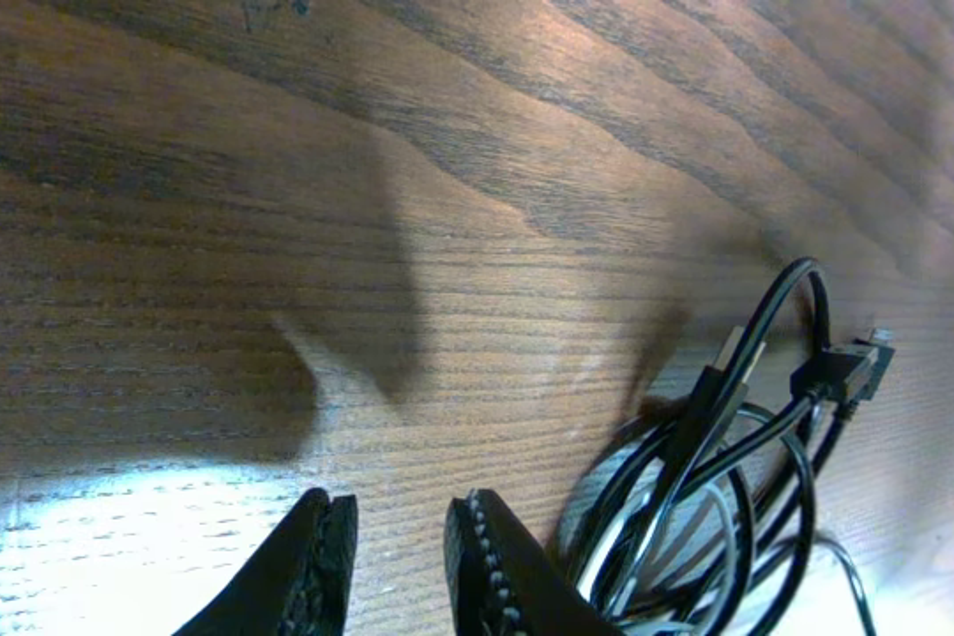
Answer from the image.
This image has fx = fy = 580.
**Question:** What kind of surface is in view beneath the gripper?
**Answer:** It is a brown wooden surface with a visible grain.

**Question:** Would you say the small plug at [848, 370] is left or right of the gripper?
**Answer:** right

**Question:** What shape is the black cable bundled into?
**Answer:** Loose, rounded loops

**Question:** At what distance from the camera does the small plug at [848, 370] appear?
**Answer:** 6.5 inches

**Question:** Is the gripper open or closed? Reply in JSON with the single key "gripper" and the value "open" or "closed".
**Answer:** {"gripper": "open"}

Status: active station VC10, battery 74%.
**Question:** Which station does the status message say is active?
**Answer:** VC10

